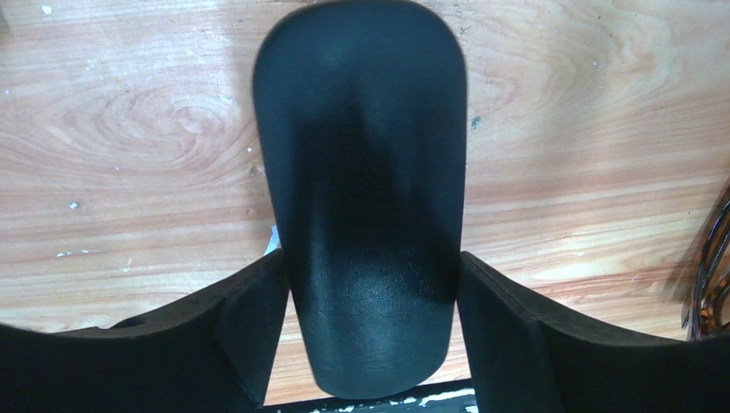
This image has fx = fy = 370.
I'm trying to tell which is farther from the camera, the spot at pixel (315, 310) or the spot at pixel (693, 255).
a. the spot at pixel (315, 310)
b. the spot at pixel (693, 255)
b
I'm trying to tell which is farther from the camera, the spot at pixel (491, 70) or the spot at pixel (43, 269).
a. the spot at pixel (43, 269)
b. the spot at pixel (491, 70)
a
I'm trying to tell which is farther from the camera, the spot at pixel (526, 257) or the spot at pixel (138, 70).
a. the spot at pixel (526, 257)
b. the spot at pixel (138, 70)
a
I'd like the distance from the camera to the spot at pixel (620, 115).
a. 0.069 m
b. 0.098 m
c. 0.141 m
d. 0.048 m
c
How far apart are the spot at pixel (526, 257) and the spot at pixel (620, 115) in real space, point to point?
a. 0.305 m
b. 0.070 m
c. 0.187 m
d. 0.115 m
b
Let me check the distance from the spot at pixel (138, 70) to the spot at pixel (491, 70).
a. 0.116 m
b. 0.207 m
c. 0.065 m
a
